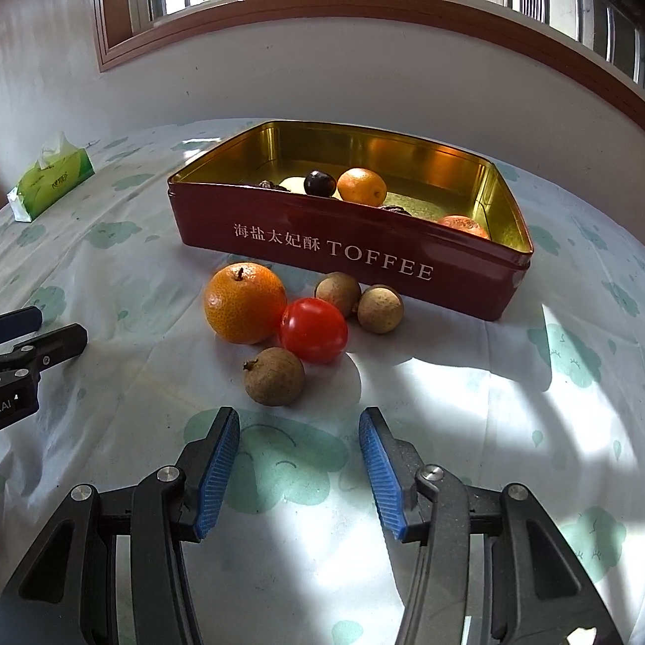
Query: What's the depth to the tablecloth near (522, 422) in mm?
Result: 119 mm.
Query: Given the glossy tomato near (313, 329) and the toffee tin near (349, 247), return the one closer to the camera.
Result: The glossy tomato.
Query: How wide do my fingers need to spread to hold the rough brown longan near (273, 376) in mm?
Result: 25 mm.
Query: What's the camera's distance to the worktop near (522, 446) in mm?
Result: 112 mm.
